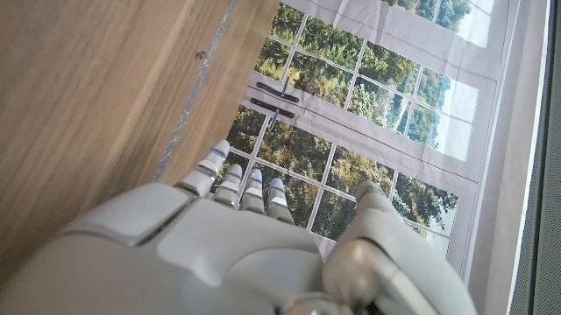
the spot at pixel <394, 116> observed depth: 22.9 in
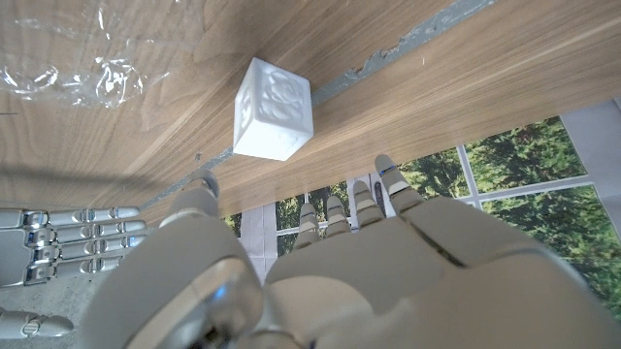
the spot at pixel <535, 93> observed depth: 9.6 in
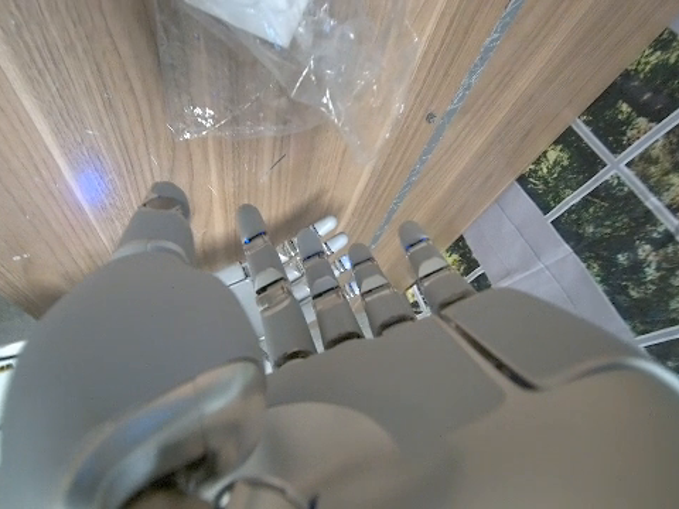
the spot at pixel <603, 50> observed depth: 15.4 in
